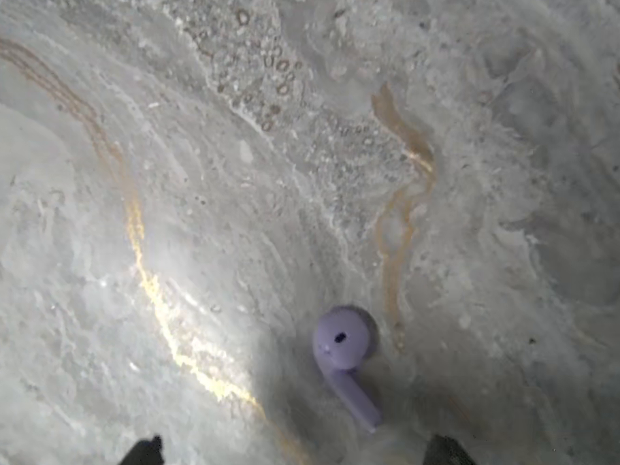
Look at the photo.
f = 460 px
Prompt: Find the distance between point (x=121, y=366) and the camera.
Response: about 0.147 metres

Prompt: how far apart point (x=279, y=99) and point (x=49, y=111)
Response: about 0.081 metres

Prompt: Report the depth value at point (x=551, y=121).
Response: about 0.135 metres

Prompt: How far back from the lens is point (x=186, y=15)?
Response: about 0.149 metres

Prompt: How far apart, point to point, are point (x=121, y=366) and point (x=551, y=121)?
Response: about 0.150 metres

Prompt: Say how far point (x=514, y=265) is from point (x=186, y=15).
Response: about 0.128 metres

